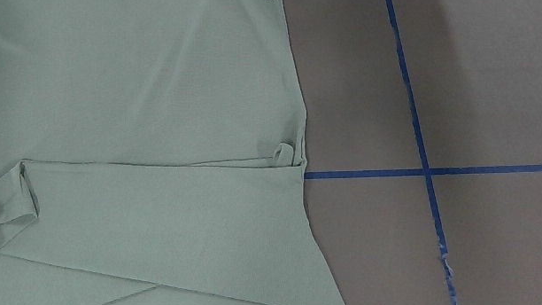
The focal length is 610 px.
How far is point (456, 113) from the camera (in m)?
0.899
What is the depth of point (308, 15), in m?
0.963
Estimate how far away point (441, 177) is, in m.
0.853
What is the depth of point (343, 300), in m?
0.773
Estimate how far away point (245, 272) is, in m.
0.785
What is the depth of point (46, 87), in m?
0.883
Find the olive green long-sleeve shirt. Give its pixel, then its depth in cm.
(120, 155), 84.3 cm
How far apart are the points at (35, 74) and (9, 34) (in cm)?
8.2
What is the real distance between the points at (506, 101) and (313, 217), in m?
0.359
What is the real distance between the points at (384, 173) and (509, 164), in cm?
18.7
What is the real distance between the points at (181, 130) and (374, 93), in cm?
29.5
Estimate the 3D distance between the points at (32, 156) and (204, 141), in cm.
23.8
